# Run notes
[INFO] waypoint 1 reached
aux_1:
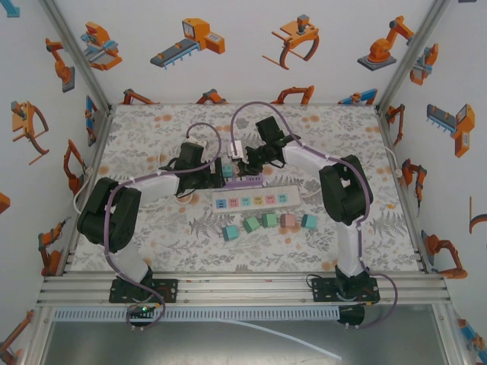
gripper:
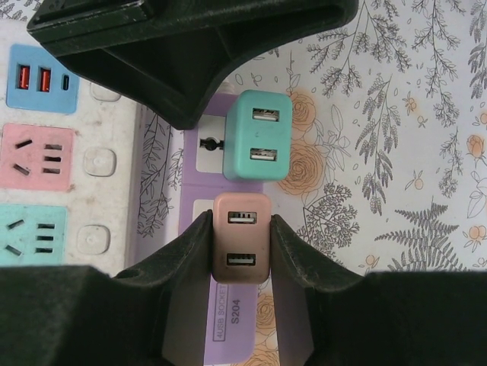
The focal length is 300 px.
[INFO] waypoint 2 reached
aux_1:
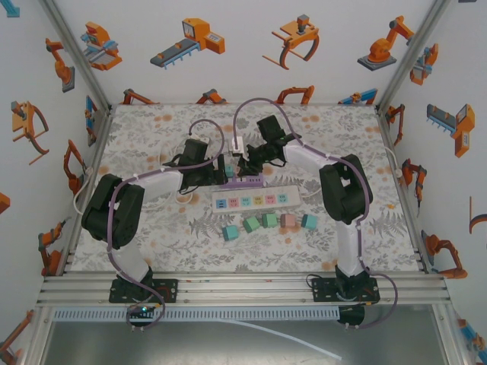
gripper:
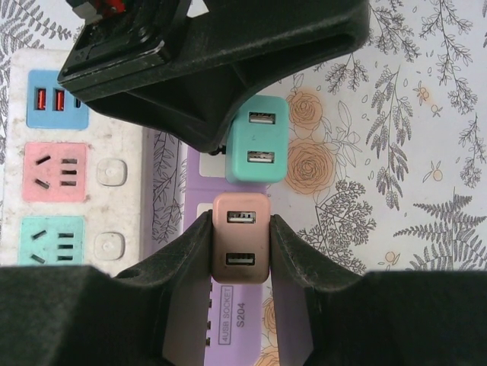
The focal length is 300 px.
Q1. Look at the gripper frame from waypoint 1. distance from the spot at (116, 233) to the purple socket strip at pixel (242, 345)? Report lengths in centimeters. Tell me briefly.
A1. It's about 9.7 centimetres.

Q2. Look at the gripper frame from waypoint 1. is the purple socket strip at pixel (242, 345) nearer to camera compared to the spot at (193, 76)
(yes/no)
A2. No

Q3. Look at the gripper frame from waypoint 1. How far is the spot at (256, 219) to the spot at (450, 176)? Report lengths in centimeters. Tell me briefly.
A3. It's about 20.2 centimetres.

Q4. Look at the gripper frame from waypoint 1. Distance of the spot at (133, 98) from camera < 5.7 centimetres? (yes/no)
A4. No

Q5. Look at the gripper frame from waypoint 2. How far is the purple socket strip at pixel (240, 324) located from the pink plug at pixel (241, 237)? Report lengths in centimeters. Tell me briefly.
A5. Around 7.4 centimetres.

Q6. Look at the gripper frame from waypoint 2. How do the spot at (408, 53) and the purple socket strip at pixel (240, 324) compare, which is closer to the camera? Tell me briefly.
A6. That would be the purple socket strip at pixel (240, 324).

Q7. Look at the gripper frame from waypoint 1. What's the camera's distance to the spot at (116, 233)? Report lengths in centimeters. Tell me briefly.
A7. The depth is 16.3 centimetres.

